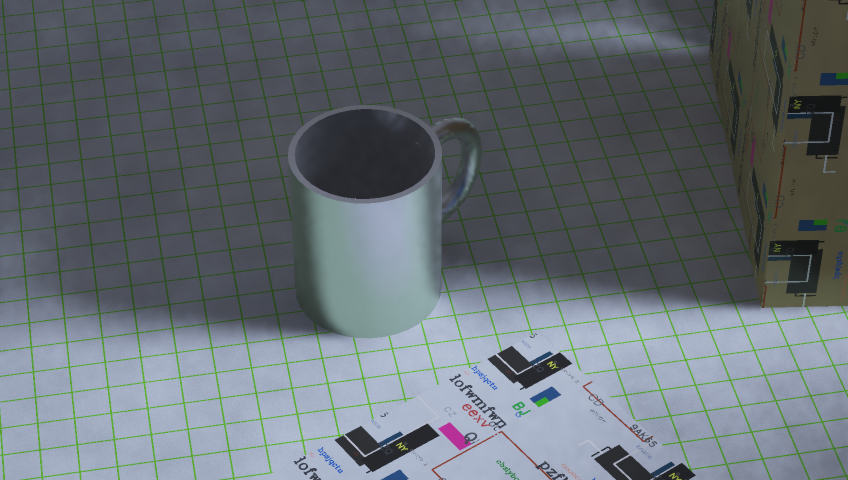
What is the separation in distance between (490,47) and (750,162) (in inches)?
7.37

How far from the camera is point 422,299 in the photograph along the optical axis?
1.01 meters

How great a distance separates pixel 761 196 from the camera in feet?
3.34

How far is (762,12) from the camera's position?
100.4 cm

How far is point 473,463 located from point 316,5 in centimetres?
34.3

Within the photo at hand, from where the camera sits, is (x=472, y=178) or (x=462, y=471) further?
(x=472, y=178)

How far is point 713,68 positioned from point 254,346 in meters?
0.30

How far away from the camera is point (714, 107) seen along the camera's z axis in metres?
1.14

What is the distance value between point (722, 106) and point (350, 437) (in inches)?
11.28

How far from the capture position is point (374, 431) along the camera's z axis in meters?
0.97

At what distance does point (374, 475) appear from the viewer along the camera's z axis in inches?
37.41

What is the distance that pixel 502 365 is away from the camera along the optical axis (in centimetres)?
99.9

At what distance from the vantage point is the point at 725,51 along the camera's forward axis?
1112 mm

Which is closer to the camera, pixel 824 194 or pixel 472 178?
pixel 824 194

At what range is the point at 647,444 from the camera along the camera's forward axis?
963mm

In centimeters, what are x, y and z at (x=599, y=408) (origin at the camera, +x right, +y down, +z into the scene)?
(7.7, 7.4, 97.9)

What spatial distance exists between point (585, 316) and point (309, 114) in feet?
0.65

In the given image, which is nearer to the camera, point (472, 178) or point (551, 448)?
point (551, 448)

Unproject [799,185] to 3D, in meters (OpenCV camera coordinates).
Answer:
(0.165, -0.024, 0.976)

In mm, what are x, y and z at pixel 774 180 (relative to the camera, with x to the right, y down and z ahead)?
(155, -26, 983)

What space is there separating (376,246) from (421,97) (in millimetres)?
186
